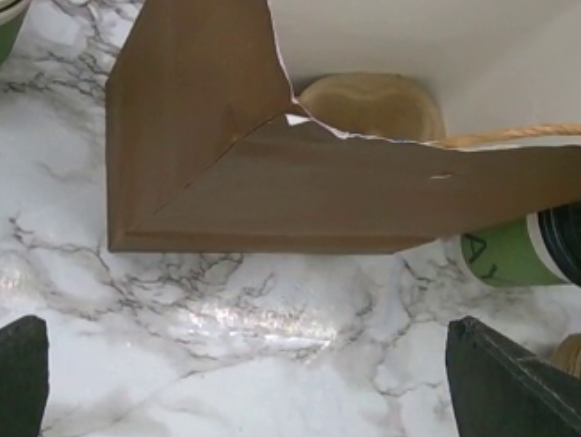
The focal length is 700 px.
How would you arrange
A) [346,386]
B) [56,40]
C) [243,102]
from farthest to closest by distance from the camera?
[346,386] > [56,40] > [243,102]

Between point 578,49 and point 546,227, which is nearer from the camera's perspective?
point 578,49

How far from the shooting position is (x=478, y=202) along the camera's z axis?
34.1 centimetres

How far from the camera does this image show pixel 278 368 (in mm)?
465

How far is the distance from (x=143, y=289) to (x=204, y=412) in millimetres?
87

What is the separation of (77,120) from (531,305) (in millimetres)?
378

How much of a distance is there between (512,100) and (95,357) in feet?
0.962

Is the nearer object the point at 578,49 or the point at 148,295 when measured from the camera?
the point at 578,49

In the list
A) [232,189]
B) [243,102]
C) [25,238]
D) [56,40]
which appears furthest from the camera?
[56,40]

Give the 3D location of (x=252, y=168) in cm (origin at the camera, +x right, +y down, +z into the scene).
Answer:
(-1.4, -1.8, 25.9)

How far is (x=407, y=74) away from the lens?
0.467 m

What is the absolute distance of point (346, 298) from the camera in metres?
0.498

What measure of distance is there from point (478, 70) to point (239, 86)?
0.261 m

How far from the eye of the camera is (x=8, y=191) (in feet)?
1.364

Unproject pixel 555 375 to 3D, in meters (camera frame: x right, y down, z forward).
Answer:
(0.041, 0.024, 0.107)

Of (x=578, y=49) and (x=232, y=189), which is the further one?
(x=578, y=49)

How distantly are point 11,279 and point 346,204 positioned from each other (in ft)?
0.695

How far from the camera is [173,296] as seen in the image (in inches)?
17.54

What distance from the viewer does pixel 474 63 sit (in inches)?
17.26

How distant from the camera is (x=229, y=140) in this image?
23.4 cm

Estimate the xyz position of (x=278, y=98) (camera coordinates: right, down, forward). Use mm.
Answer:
(-3, -34, 200)

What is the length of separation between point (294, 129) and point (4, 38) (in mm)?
235

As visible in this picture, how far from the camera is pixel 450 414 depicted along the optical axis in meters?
0.514
